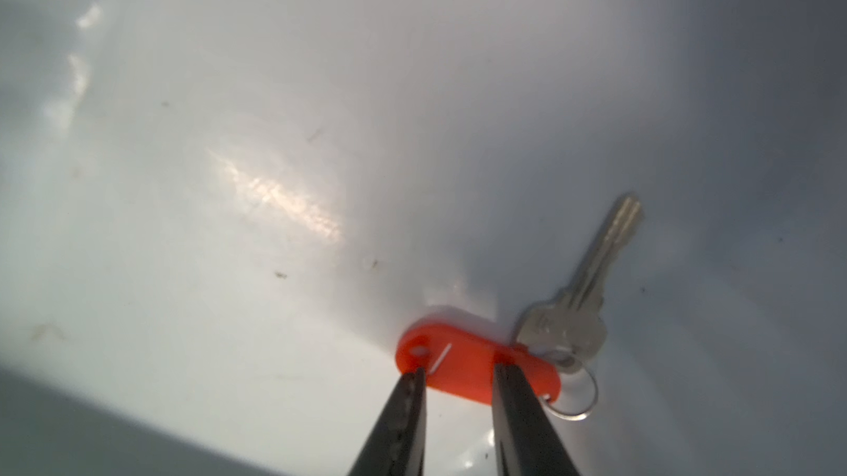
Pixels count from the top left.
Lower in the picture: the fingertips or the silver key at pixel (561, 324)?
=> the fingertips
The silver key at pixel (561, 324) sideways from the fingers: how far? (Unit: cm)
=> right 2.4
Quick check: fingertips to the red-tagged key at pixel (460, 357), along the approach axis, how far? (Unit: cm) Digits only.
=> 0.6
